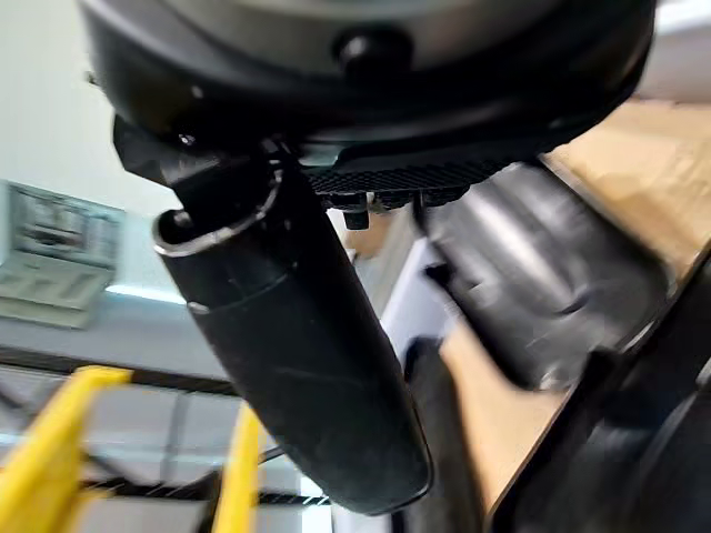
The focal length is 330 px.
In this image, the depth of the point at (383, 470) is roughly 80 mm.
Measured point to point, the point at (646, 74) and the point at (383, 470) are 327 mm apart.
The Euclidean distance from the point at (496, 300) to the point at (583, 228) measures 93 mm.
